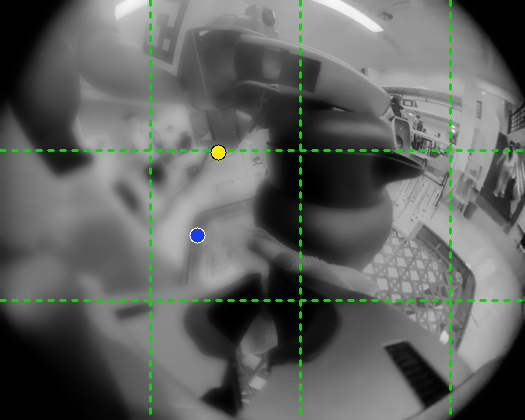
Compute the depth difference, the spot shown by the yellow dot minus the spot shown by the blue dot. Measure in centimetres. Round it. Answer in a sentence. The front-to-back separation from the spot shown by the blue dot back to the spot shown by the yellow dot is 47 centimeters.
